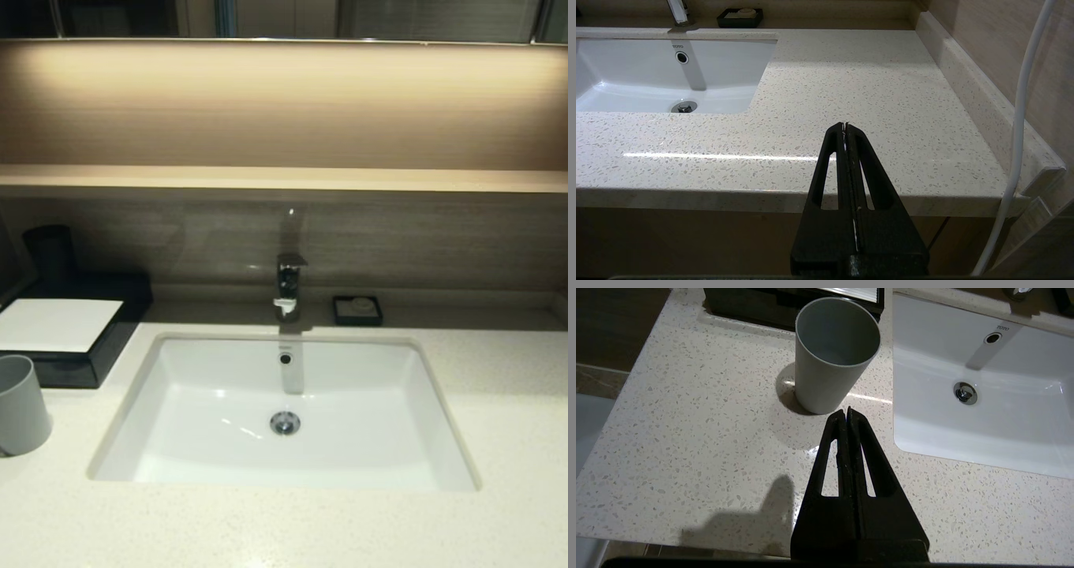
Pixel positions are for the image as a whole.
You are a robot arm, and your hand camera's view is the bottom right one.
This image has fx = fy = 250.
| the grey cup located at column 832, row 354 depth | 281 millimetres |
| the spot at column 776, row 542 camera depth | 251 millimetres |
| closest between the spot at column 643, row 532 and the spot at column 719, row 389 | the spot at column 643, row 532 |
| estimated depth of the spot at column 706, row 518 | 247 millimetres |
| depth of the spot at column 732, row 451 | 275 millimetres |
